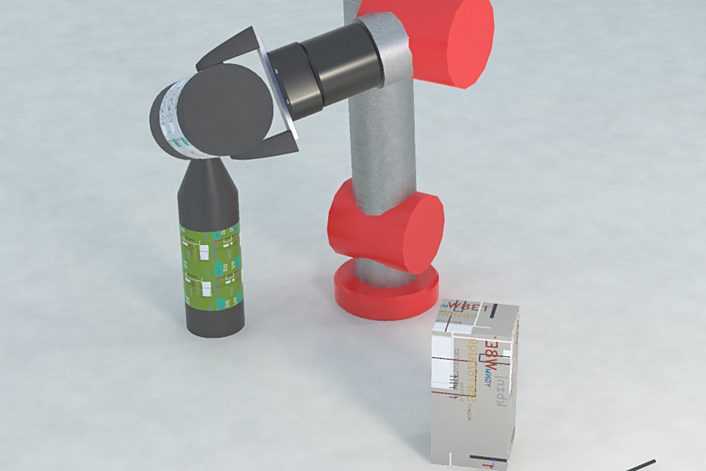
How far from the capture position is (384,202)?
6.222 ft

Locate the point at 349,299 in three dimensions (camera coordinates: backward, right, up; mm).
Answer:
(-1948, -4, -83)

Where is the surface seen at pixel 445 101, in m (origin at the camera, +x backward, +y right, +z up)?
(-2.667, 0.165, 0.238)

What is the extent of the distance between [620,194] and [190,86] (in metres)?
1.045

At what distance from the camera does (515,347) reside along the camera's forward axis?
5.309 feet

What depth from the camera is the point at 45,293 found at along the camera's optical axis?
202.8 centimetres

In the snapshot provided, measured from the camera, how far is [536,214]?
223.3 centimetres

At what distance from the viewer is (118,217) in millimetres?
2245

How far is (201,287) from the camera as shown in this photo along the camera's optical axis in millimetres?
1880

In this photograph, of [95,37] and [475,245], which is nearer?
[475,245]

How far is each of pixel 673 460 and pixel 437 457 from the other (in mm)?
260

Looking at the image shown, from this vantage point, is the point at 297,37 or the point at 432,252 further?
the point at 297,37

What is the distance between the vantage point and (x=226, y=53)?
1.575 m

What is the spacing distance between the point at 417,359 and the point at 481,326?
28.5 cm

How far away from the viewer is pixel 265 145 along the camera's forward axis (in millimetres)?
1589

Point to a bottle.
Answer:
(211, 249)

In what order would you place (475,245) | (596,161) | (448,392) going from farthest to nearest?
1. (596,161)
2. (475,245)
3. (448,392)

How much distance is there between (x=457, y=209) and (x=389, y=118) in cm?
44.0
